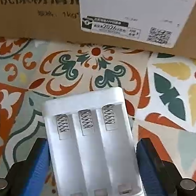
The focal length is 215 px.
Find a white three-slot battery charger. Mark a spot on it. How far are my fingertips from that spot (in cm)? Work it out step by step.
Where the fingertips would meet: pixel (94, 147), depth ≈ 12.9 cm
White three-slot battery charger: pixel (95, 158), depth ≈ 11.2 cm
Ahead = object depth − fingertip depth = 11.2 − 12.9 = -1.7 cm
Right of the fingertips ≈ 0.0 cm
Down from the fingertips ≈ 0.1 cm
Straight-line distance = √(ahead² + right² + down²) = √((-1.7)² + 0.0² + 0.1²) = 1.7 cm
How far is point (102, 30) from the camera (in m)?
0.163
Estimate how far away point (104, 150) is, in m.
0.113
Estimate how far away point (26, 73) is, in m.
0.188
